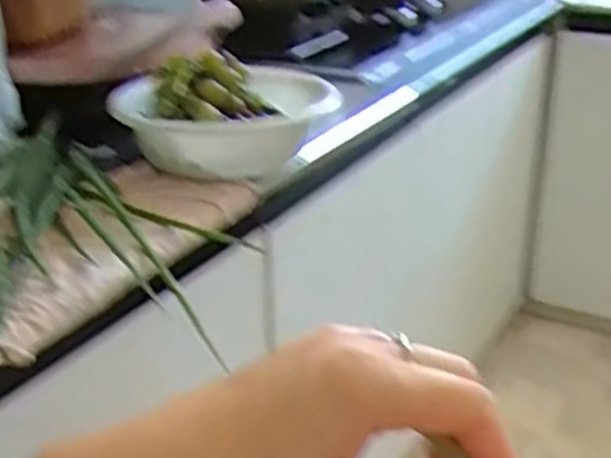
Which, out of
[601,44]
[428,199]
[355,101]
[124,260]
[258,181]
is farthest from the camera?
[601,44]

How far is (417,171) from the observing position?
4.151ft

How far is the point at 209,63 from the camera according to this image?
2.858 ft

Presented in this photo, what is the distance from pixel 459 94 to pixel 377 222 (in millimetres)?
311

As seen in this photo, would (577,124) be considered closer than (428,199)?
No

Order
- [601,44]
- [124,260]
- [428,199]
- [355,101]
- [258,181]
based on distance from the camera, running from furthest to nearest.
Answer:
[601,44] → [428,199] → [355,101] → [258,181] → [124,260]

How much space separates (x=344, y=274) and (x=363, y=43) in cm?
59.3

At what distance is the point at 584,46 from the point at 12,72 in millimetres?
1359

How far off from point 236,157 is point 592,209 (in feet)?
4.315

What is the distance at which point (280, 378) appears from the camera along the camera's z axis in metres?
0.229

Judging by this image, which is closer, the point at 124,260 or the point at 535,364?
the point at 124,260

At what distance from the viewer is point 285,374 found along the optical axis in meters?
0.230

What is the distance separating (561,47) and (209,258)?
1289 millimetres

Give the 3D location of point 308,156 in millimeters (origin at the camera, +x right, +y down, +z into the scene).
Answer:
(3, -79, 917)

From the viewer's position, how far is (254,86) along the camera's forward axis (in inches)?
35.78

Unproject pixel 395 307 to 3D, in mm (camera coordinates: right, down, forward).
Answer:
(139, 121, 1303)

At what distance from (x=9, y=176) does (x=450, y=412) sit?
61.6 centimetres

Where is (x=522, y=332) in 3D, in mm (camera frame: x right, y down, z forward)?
(504, 241, 1973)

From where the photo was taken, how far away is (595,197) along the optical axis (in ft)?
6.356

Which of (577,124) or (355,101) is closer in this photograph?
(355,101)

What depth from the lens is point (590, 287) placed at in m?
1.936

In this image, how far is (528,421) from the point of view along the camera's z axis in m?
1.598

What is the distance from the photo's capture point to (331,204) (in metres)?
1.040
